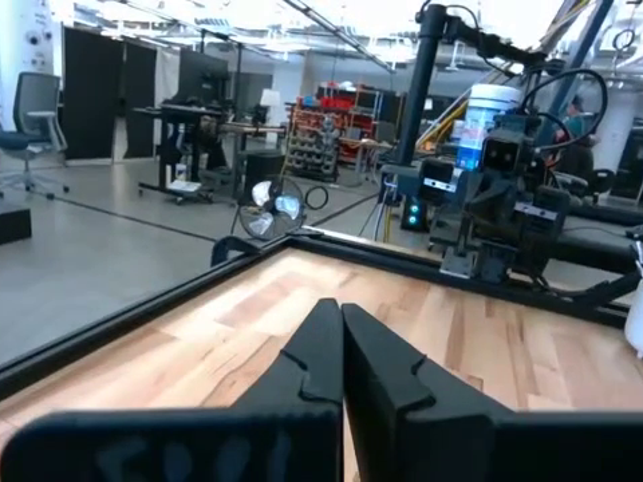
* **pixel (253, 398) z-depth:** 0.060 m.
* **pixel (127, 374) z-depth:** 0.330 m.
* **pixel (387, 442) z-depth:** 0.066 m.
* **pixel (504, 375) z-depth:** 0.390 m.
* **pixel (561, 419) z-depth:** 0.037 m.
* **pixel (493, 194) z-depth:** 0.480 m.
